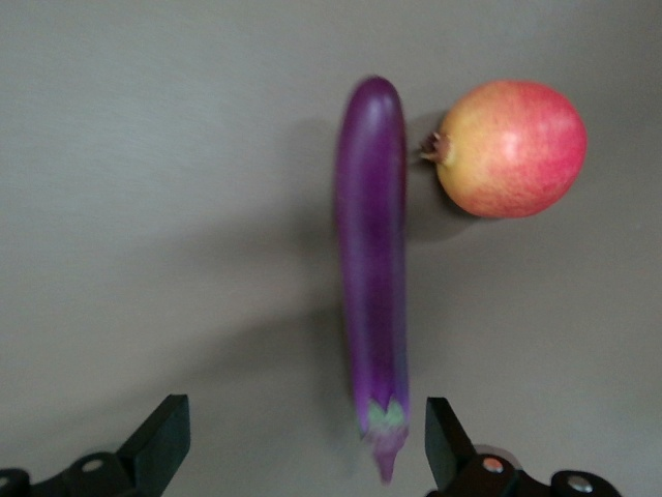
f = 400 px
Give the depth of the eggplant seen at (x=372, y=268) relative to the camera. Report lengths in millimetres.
It's 224 millimetres away.
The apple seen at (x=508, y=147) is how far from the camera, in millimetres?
I'd estimate 204 millimetres.
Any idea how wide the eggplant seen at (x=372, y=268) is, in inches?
It measures about 1.5 inches.
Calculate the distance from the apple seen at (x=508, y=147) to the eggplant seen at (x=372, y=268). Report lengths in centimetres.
Roughly 9.4 centimetres in a straight line.
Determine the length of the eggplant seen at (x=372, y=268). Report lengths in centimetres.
About 22.8 centimetres.
